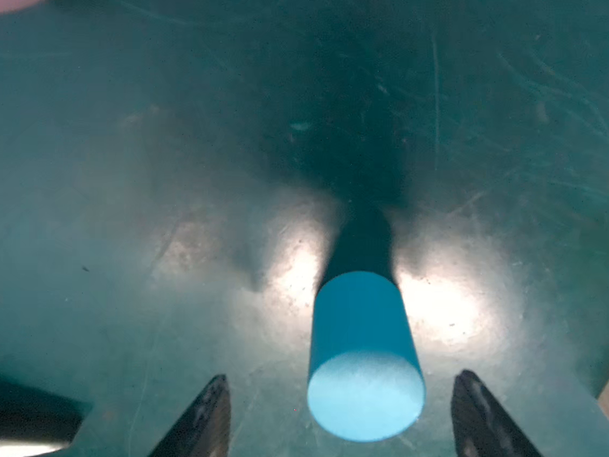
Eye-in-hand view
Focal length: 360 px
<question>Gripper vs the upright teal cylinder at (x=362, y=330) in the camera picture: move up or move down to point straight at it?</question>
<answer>Go up.</answer>
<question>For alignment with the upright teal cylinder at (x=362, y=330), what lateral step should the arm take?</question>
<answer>0.7 cm right to line up with the upright teal cylinder at (x=362, y=330).</answer>
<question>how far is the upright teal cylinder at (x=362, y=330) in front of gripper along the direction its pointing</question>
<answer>I'd say 0.6 cm.</answer>
